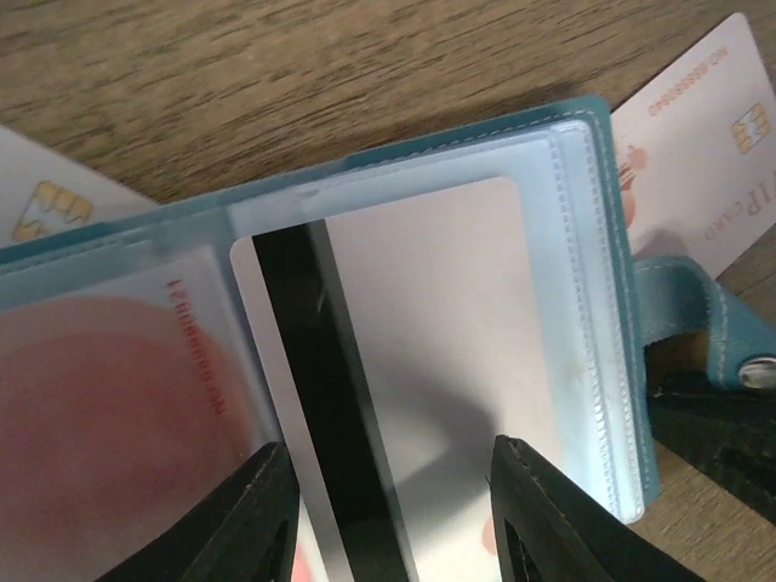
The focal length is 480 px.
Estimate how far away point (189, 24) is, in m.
0.083
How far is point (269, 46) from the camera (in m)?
0.087
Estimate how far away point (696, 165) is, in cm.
11.9
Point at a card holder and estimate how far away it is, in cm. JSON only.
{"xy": [551, 150], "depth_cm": 9.4}
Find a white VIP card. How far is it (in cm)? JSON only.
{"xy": [694, 133], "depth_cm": 11.7}
